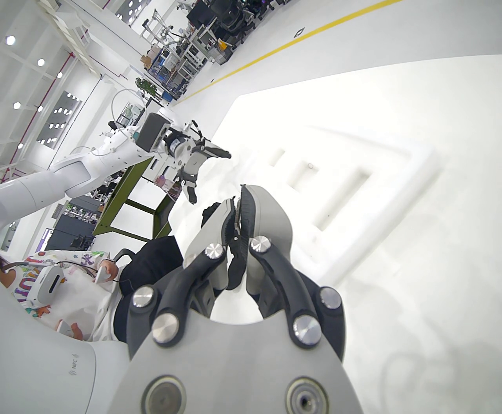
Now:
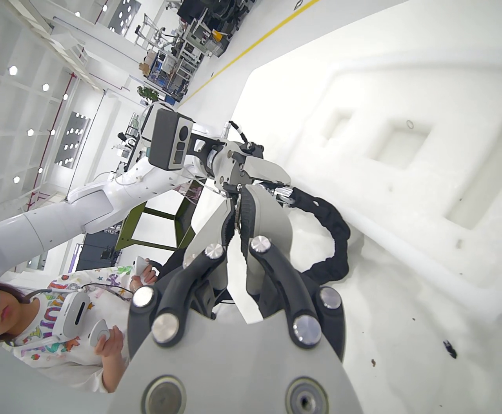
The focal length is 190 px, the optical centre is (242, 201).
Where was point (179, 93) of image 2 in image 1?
[177, 91]
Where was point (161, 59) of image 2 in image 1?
[165, 56]
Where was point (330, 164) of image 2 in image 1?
[267, 184]
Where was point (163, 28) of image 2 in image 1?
[171, 26]
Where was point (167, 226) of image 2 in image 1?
[146, 219]
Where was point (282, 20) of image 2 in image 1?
[283, 44]
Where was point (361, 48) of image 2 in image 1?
[307, 104]
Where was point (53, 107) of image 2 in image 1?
[45, 83]
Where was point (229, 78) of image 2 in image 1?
[227, 87]
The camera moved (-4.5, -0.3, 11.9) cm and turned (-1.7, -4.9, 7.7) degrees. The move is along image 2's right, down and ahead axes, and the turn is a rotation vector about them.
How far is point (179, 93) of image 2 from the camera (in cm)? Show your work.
Same point in image 1: (177, 91)
Lens distortion: small
Corrected for the turn = (177, 91) rotated by (1.7, 4.9, -7.7) degrees = (180, 95)
Parallax in y = 95 - 93 = 2 px, too small to triangulate
Depth ≈ 528.8 cm
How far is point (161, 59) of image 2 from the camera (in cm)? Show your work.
Same point in image 1: (165, 56)
Lens distortion: too large to triangulate
Depth ≈ 482.6 cm
